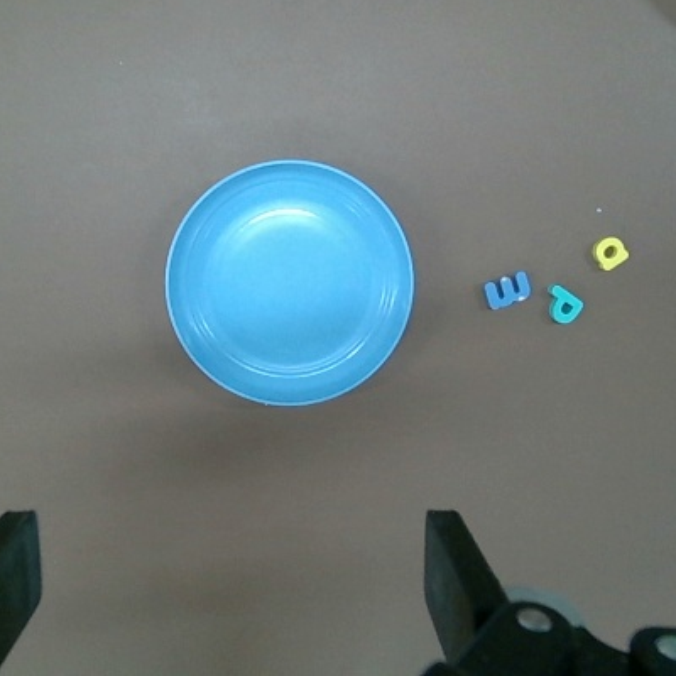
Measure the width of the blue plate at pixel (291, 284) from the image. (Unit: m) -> The blue plate at pixel (291, 284) is roughly 0.198 meters across.
